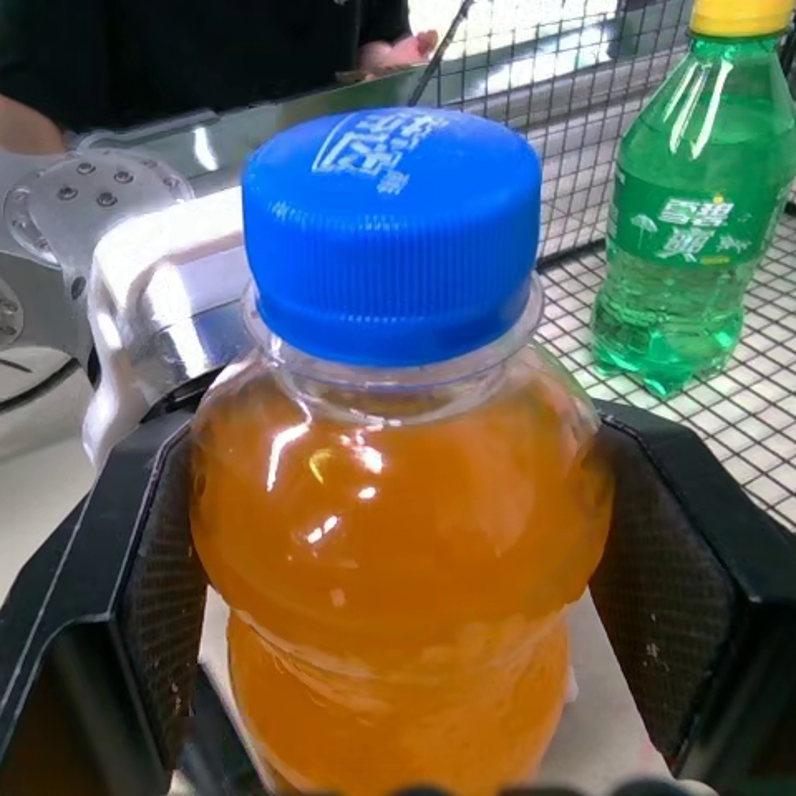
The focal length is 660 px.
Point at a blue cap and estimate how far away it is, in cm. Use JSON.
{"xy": [388, 214], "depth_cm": 5.6}
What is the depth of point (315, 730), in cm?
10.2
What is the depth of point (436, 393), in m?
0.068
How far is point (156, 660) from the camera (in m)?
0.068
